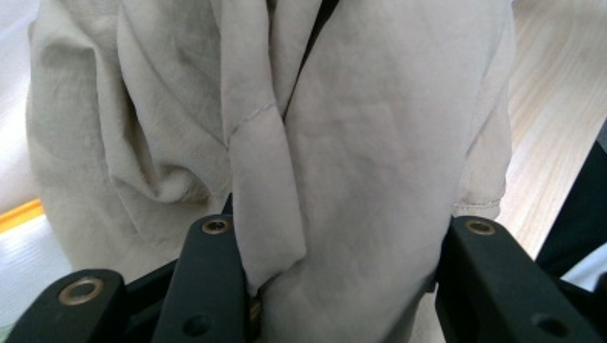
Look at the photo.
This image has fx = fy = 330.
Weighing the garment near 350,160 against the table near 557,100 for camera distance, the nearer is the garment.
